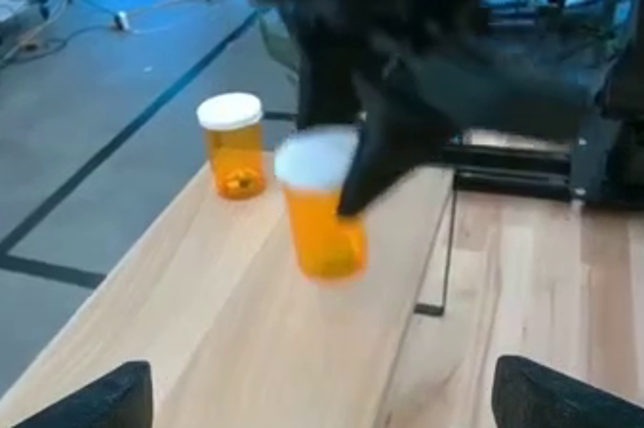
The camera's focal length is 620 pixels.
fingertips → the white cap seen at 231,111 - 0.351 m
